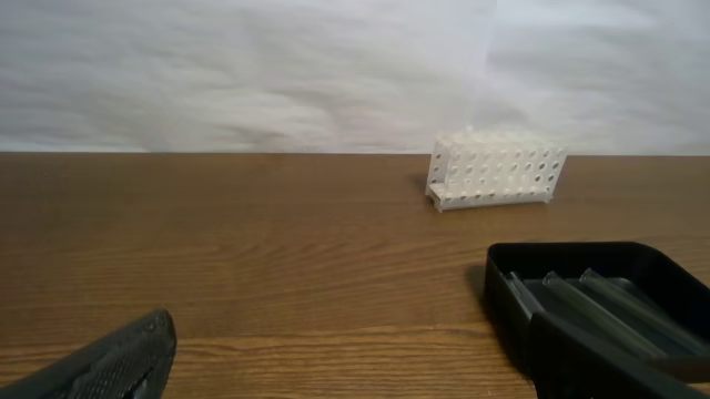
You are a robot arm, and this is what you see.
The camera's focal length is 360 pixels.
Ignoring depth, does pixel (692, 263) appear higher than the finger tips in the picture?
Yes.

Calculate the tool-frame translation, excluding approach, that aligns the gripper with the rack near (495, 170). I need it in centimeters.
You'd move 18.1 centimeters to the right and 9.7 centimeters down.

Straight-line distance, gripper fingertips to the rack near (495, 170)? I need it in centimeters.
I'd put it at 42.3 centimeters.

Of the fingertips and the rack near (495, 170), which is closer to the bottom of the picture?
The fingertips are closer to the bottom edge than the rack near (495, 170).

